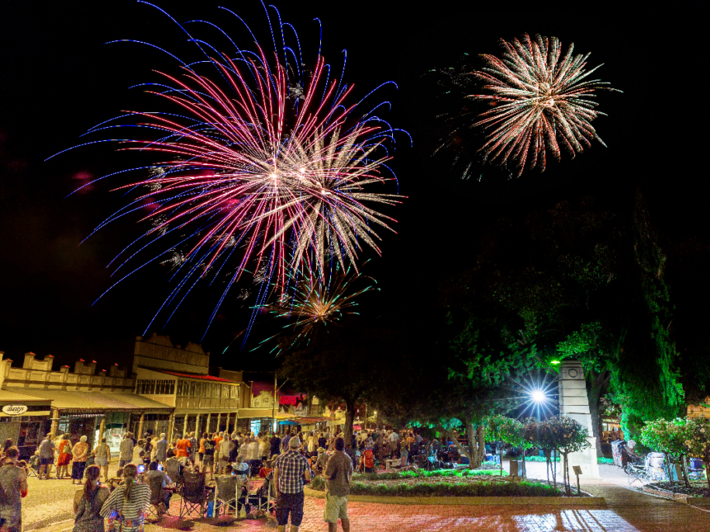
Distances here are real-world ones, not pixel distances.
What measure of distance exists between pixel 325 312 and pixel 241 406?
27848mm

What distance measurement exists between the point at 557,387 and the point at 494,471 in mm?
4059

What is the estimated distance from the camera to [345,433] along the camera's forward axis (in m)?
25.8

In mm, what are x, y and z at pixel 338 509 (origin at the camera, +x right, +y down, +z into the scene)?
(-274, 4059, 8738)

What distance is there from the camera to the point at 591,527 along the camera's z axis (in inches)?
403

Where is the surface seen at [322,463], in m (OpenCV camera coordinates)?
(-1.11, 6.85, 18.22)

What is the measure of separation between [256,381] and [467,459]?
1323 inches

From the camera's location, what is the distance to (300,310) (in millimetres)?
28412

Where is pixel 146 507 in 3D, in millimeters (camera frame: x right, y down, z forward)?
(-3081, 3571, 7795)

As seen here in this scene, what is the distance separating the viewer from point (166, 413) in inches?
1304

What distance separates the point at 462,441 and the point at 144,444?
21949 millimetres

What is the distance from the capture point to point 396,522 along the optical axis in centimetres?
1108

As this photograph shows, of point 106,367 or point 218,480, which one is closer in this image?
point 218,480

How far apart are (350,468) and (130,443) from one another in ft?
41.7

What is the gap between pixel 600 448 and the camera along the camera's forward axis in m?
25.6

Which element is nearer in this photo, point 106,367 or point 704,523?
point 704,523

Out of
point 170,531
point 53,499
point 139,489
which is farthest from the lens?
point 53,499

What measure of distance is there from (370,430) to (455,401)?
22011 mm

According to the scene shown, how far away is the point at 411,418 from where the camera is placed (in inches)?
903

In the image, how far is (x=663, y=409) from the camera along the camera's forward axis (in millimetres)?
16864

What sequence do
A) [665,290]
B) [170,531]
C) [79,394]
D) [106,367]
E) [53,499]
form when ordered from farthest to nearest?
1. [106,367]
2. [79,394]
3. [665,290]
4. [53,499]
5. [170,531]

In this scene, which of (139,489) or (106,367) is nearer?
(139,489)

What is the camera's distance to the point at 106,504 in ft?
24.7
